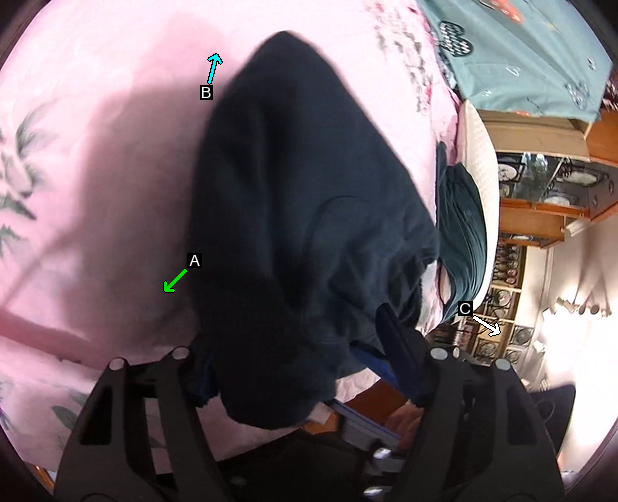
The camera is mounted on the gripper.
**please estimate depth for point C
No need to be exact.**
It's 280 cm away.

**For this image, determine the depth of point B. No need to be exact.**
Its depth is about 9 cm.

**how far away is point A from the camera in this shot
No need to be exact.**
I'd estimate 10 cm.

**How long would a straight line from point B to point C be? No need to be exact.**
I'd say 446 cm.

